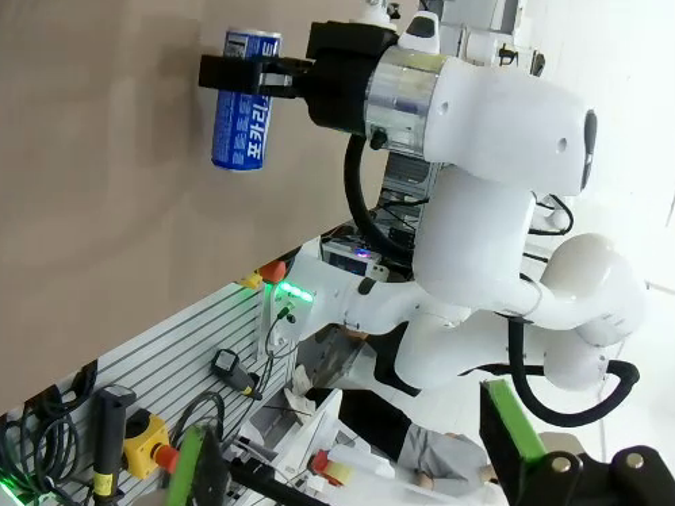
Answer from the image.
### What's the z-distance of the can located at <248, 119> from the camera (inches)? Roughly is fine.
18 inches

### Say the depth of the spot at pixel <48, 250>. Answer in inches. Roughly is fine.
14 inches

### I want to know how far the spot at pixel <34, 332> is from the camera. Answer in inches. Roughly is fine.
14 inches

